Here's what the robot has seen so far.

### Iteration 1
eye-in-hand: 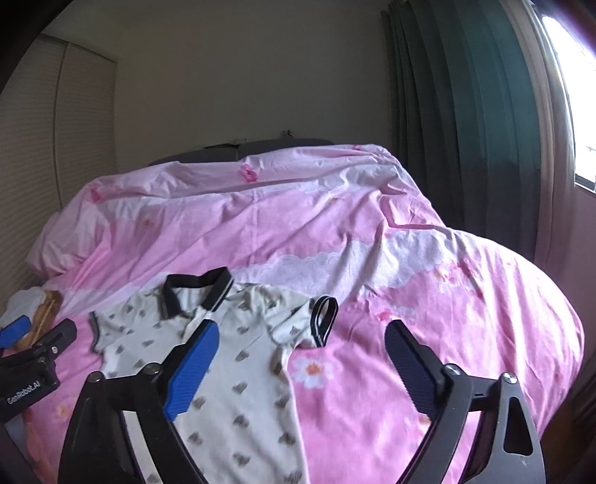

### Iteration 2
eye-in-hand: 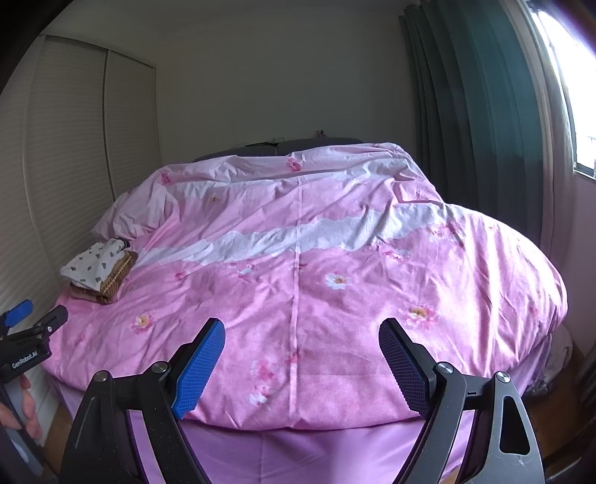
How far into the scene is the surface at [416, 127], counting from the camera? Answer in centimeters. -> Estimated at 206.4 cm.
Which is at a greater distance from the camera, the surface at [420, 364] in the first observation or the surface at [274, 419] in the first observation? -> The surface at [274, 419] in the first observation is the farther one.
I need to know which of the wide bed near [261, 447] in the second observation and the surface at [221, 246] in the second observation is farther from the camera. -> The farther one is the surface at [221, 246] in the second observation.
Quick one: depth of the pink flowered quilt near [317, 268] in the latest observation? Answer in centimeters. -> Depth: 57.8 cm.
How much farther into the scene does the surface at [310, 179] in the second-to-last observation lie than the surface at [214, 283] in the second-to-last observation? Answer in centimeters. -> It's 24.9 cm farther away.
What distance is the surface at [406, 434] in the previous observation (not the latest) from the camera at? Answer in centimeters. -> The surface at [406, 434] in the previous observation (not the latest) sits about 20.5 cm away.
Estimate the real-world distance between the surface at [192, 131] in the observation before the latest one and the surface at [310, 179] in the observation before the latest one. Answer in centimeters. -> About 186.6 cm.
